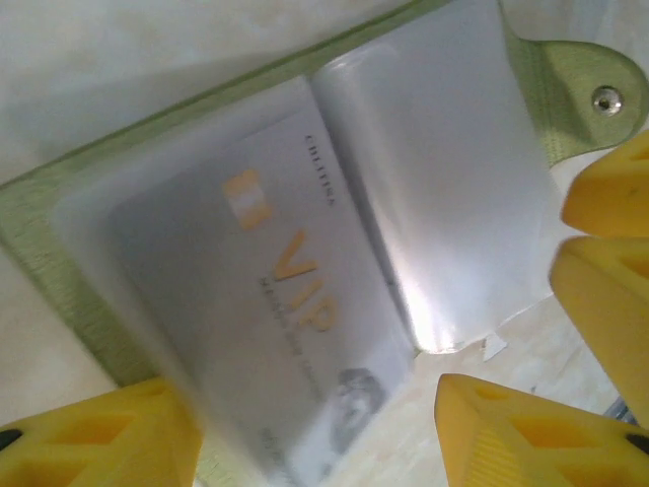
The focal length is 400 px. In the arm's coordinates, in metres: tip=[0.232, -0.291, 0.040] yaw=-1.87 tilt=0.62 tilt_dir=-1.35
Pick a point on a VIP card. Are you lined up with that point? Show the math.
VIP card: pixel (274, 284)
Going straight down, the gripper lands at: (309, 383)
Gap right in the picture ≈ -0.009 m
Gap up in the picture ≈ 0.026 m
Picture right, in the arm's axes = (cos(yaw), sin(yaw)) = (cos(-1.87), sin(-1.87)) = (-0.295, -0.956)
Picture up, in the arm's axes = (-sin(yaw), cos(yaw)) = (0.956, -0.295)
Move = gap right × picture right + gap up × picture up = -0.009 × (-0.295, -0.956) + 0.026 × (0.956, -0.295) = (0.028, 0.001) m
Target = tip + move = (0.232, -0.291) + (0.028, 0.001) = (0.260, -0.290) m
Distance to move = √(0.028² + 0.001²) = 0.028 m
Lined up (within 0.02 m)? 0.028 ≥ 0.02, so no
